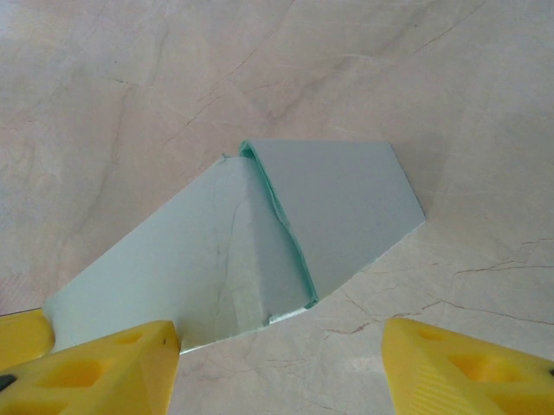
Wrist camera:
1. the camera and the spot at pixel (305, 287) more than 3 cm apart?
yes
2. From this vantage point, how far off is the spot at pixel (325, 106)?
Roughly 17.3 cm from the viewpoint.
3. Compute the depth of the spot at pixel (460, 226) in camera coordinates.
About 14.5 cm from the camera.
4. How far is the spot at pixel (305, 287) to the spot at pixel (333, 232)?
Roughly 1.9 cm.
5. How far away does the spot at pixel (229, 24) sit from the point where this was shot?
The depth is 19.9 cm.
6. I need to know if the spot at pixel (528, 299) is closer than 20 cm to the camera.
yes
